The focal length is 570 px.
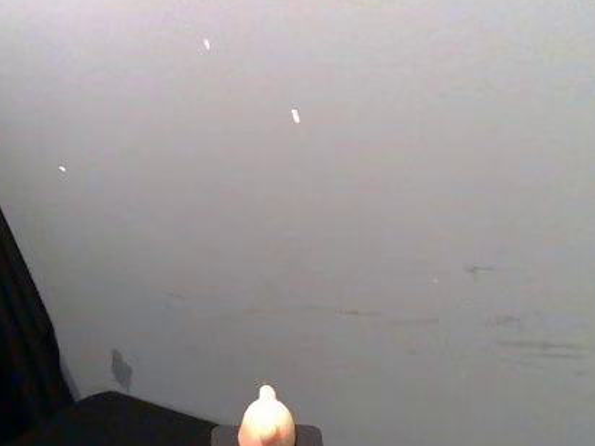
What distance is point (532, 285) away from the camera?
40.9cm

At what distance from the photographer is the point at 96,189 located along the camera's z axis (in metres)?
0.727

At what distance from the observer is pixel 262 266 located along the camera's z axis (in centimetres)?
57.5

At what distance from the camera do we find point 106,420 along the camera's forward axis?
80.0cm

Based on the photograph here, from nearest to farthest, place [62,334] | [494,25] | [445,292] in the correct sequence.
[494,25] → [445,292] → [62,334]

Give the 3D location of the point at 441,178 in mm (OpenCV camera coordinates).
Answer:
(102, -32, 426)

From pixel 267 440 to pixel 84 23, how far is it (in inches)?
23.75

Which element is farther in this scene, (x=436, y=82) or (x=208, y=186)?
(x=208, y=186)

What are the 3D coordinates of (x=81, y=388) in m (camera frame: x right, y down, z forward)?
(-0.398, 0.306, 0.997)

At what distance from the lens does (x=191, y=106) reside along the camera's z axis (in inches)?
22.15

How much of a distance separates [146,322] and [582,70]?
0.597m

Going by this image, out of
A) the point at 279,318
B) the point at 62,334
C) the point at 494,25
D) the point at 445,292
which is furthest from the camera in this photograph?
the point at 62,334

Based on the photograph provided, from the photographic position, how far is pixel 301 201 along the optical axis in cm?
51.6

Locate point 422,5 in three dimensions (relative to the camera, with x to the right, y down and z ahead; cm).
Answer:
(8.1, -14.3, 39.4)

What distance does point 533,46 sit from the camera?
0.361m

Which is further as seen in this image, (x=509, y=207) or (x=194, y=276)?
(x=194, y=276)

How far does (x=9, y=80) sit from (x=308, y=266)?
21.18 inches

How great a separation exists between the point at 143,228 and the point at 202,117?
0.646ft

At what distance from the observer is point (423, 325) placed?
0.476 metres

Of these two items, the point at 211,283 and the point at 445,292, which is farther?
the point at 211,283

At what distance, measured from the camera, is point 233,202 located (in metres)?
0.570

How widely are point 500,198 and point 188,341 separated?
0.445 meters

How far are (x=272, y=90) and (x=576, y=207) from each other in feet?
0.827
